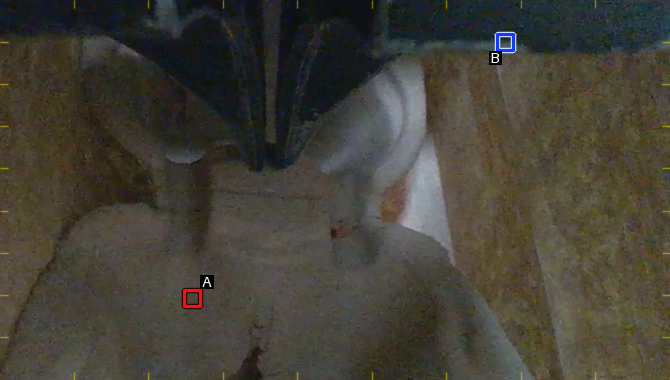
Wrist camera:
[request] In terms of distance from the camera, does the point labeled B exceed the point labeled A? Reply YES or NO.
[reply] NO
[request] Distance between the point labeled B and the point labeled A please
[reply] roughly 0.135 meters
